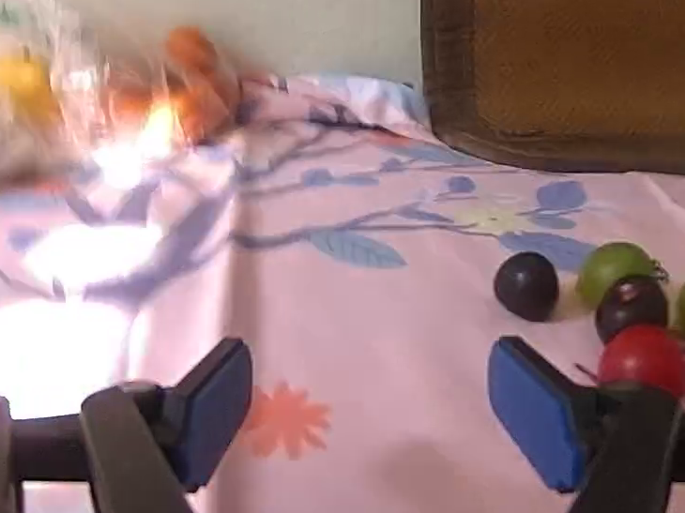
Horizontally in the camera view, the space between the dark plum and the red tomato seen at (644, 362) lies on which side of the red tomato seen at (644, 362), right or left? Left.
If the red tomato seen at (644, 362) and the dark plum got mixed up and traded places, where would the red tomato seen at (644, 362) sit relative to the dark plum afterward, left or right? Left.
